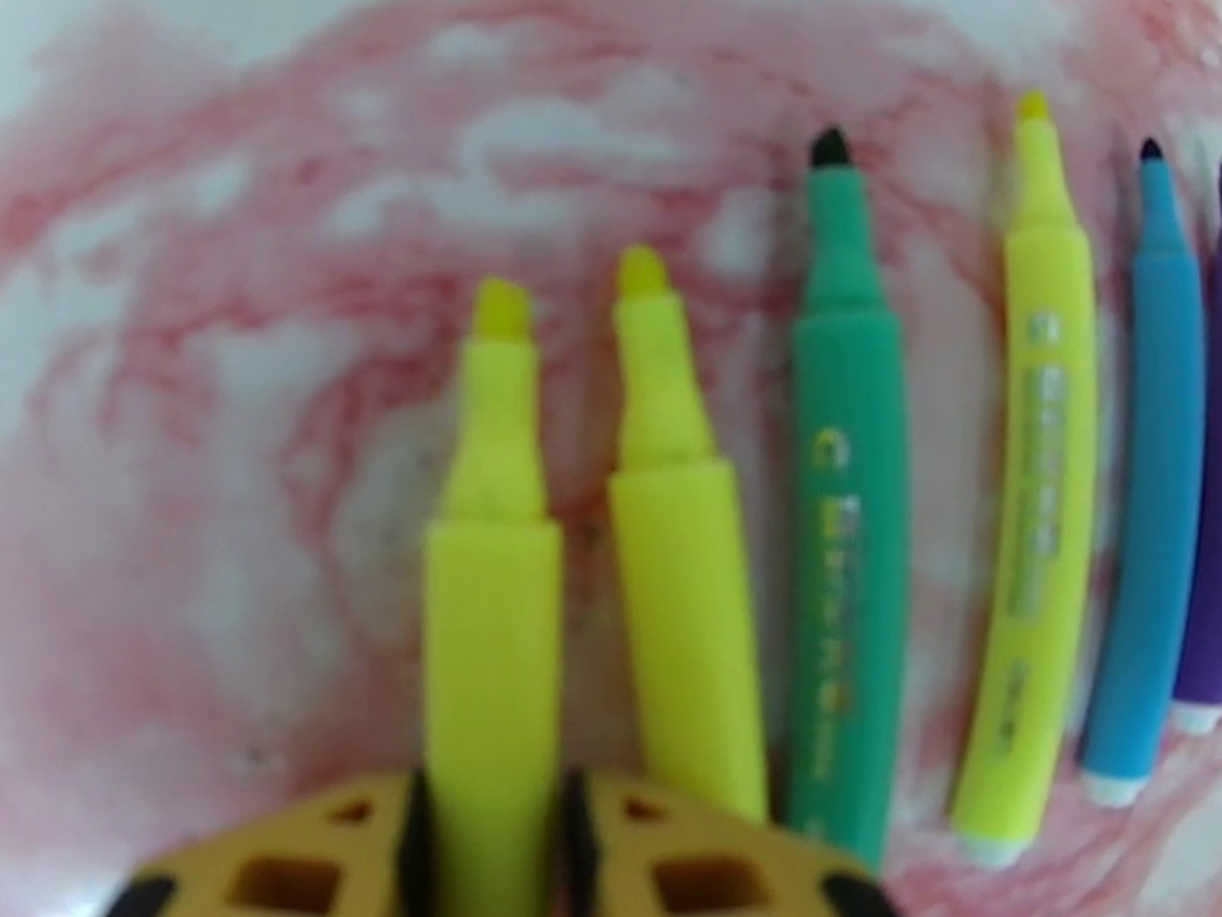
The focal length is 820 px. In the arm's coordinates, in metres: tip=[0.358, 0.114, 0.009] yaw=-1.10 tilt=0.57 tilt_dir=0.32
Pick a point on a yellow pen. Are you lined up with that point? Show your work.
Yellow pen: pixel (492, 591)
Where the gripper would land: (525, 816)
Offset right in the picture ≈ -0.004 m
Offset up in the picture ≈ 0.030 m
Picture right, in the arm's axes = (cos(yaw), sin(yaw)) = (cos(-1.10), sin(-1.10)) = (0.454, -0.891)
Picture up, in the arm's axes = (-sin(yaw), cos(yaw)) = (0.891, 0.454)
Move = offset right × picture right + offset up × picture up = -0.004 × (0.454, -0.891) + 0.030 × (0.891, 0.454) = (0.025, 0.017) m
Target = tip + move = (0.358, 0.114) + (0.025, 0.017) = (0.383, 0.131) m
Length of the move = √(0.025² + 0.017²) = 0.030 m
Lined up (within 0.02 m)? 0.030 ≥ 0.02, so no
